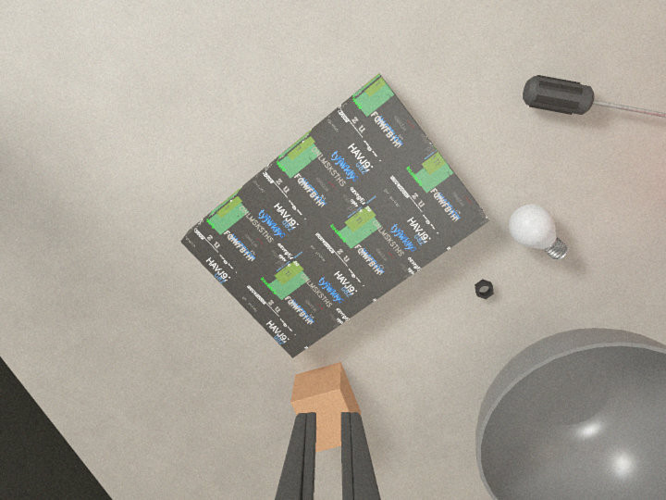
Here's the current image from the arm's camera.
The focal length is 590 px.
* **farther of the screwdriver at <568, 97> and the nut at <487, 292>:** nut
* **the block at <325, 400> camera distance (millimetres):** 459
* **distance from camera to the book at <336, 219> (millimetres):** 418
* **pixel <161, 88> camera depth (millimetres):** 411
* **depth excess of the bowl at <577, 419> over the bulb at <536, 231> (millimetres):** 91
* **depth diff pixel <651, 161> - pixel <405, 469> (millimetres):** -113
